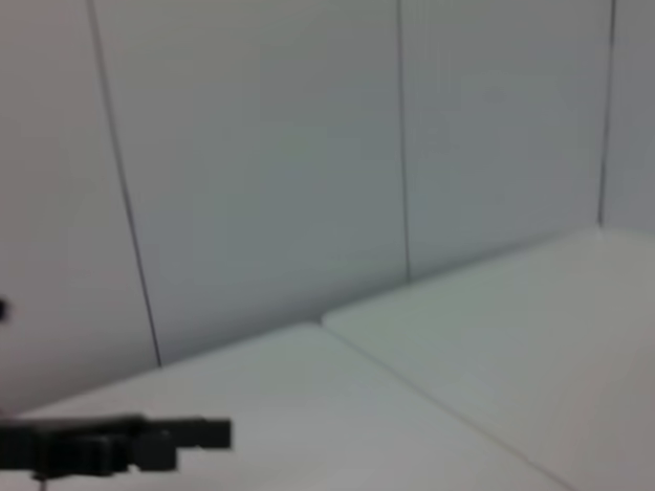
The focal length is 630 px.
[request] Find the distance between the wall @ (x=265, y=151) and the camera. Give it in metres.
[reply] 0.807 m
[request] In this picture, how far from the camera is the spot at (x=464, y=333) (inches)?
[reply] 31.2 in
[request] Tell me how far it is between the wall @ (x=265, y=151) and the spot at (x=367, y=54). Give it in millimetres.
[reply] 181 mm
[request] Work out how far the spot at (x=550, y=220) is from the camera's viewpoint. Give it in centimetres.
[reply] 104.4 cm
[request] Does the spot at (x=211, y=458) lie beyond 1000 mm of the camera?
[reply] no
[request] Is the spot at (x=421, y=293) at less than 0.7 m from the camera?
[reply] no
